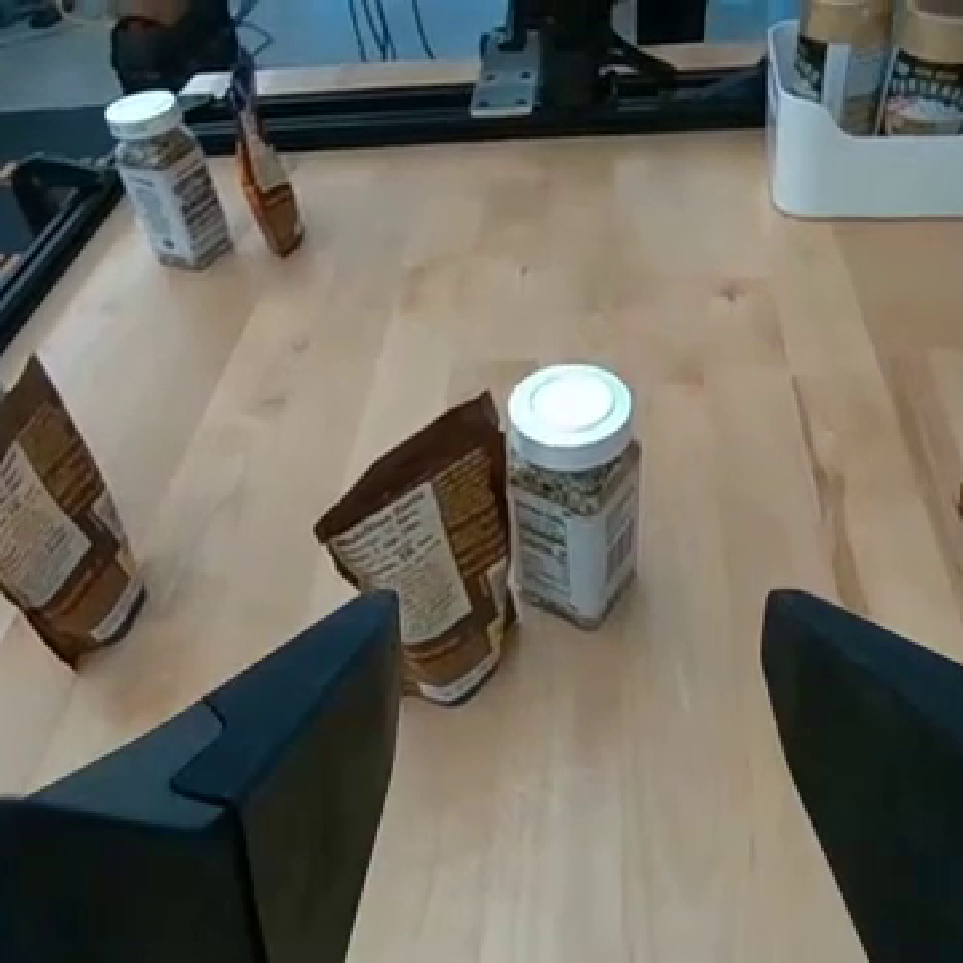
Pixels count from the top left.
Prompt: Quick one: tapping the brown sachet at pixel column 415, row 525 to move it nearer the white-lidded jar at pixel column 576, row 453. right or left side, as seen in the image?
A: left
B: right
Response: A

Prompt: Working leftmost-first in the camera view, which should be grasped before the other, the brown sachet at pixel column 415, row 525 or the white-lidded jar?
A: the brown sachet
B: the white-lidded jar
Response: A

